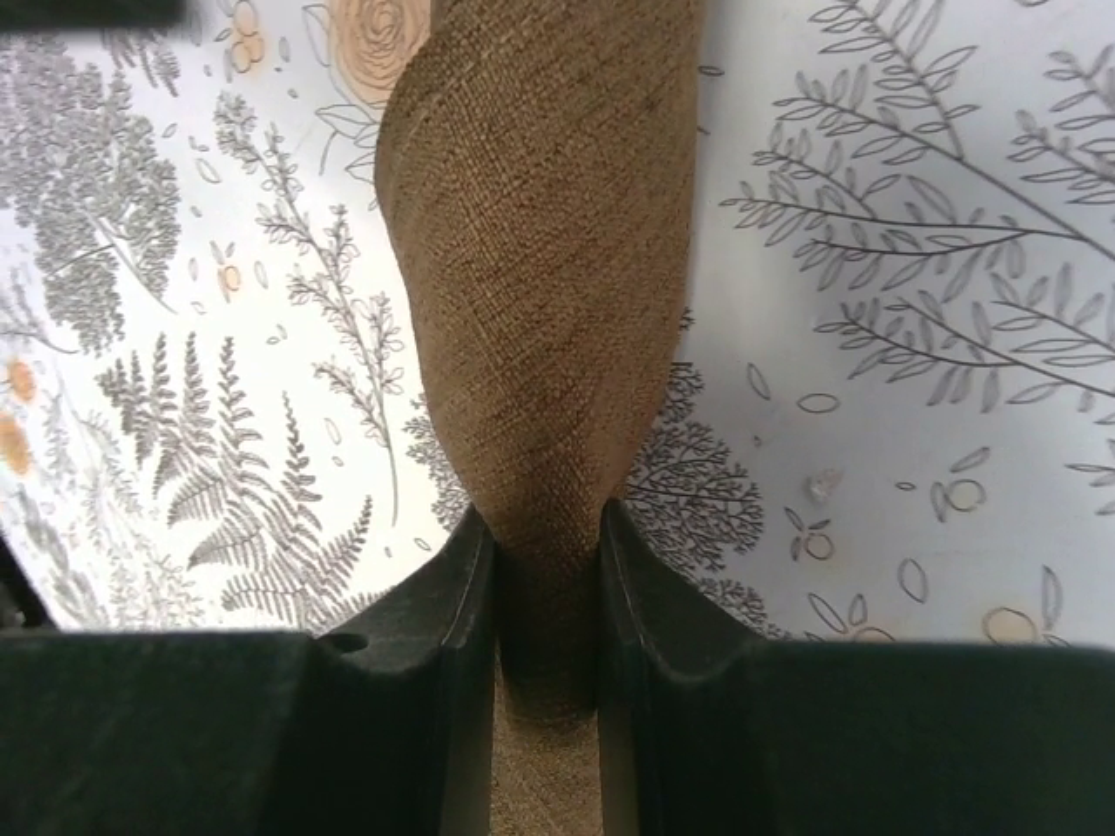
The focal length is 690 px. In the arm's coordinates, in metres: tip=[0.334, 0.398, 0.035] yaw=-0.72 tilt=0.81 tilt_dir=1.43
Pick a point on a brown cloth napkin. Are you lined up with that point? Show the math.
Brown cloth napkin: pixel (540, 129)
Going straight down, the gripper lands at: (587, 493)
Offset right in the picture ≈ 0.015 m (measured in the arm's xy plane; from this camera angle, the point appears left of the landing spot)
Offset up in the picture ≈ 0.073 m
Picture right, in the arm's axes = (cos(yaw), sin(yaw)) = (cos(-0.72), sin(-0.72)) = (0.752, -0.659)
Picture up, in the arm's axes = (-sin(yaw), cos(yaw)) = (0.659, 0.752)
Move = offset right * picture right + offset up * picture up = 0.015 * (0.752, -0.659) + 0.073 * (0.659, 0.752) = (0.059, 0.045) m
New position = tip + move = (0.334, 0.398) + (0.059, 0.045) = (0.393, 0.443) m
Length of the move = sqrt(0.059^2 + 0.045^2) = 0.074 m
Lined up (within 0.02 m)? 0.074 >= 0.02, so no
